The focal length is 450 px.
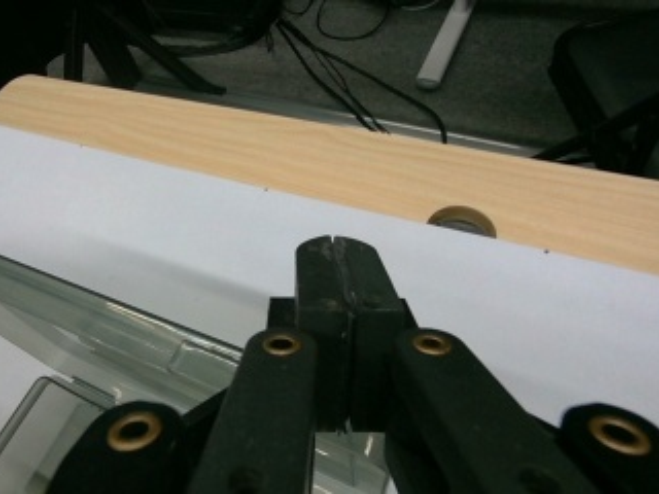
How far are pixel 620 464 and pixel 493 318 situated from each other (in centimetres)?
23.0

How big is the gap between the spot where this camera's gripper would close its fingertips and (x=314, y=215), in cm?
22.1

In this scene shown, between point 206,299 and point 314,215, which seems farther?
point 314,215

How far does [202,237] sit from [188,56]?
1420mm

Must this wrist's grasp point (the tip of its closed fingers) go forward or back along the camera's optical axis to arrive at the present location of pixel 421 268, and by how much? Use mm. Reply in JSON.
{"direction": "forward", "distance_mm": 184}

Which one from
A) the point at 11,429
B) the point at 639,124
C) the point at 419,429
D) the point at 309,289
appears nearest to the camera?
the point at 419,429

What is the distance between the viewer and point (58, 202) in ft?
1.20

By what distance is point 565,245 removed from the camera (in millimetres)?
322

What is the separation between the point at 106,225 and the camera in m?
0.35

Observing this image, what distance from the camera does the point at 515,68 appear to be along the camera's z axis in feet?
4.44

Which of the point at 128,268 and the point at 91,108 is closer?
the point at 128,268

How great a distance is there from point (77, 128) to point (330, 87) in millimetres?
1058

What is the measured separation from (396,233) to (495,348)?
97 millimetres

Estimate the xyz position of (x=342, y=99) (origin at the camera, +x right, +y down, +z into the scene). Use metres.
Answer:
(0.038, -0.446, 1.363)

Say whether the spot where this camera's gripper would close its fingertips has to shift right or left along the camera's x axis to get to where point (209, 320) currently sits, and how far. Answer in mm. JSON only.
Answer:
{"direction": "left", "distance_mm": 80}

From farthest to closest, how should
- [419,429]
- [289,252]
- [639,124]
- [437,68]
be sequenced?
[437,68] → [639,124] → [289,252] → [419,429]

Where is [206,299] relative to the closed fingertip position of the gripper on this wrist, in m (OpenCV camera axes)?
(-0.084, 0.030, 0.189)

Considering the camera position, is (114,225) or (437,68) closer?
(114,225)

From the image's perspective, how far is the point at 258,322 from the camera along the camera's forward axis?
0.949 ft

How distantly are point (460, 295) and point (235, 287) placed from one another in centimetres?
14.6

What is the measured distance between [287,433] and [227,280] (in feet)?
0.86

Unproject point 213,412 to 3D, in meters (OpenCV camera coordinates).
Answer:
(-0.018, 0.026, 0.068)

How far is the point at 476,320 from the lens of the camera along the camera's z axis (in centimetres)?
27.5

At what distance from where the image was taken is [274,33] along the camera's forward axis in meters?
1.59

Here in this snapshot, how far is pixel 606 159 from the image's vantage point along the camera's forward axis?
62.8cm

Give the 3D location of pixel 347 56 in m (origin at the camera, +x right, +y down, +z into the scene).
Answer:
(0.055, -0.623, 1.468)

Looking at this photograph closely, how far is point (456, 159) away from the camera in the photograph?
1.226ft
